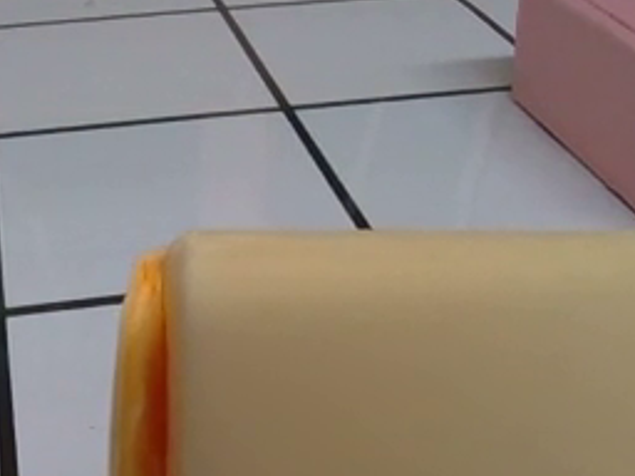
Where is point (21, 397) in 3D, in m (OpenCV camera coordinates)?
(-0.064, 0.034, 0.204)

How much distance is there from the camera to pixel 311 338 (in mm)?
57

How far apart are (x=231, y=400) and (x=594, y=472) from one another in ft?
0.07

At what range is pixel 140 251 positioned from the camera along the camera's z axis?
258 millimetres

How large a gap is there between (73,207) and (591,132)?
15.2 cm

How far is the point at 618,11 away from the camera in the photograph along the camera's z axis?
0.996 ft

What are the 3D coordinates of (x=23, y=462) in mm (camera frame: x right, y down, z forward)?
(-59, 45, 188)

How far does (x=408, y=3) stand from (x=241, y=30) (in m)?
0.08

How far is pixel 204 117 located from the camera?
33.0 centimetres

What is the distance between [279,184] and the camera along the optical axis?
29.4 cm

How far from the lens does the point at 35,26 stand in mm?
398

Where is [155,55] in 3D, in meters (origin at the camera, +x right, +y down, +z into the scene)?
(-0.061, -0.067, 0.375)

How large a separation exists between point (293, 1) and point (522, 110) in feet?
0.42

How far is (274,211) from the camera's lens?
280 millimetres

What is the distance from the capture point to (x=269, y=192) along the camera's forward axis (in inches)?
11.37

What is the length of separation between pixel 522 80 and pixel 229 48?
110 mm

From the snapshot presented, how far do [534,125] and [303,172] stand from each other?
0.272 feet

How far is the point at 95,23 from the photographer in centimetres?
40.0
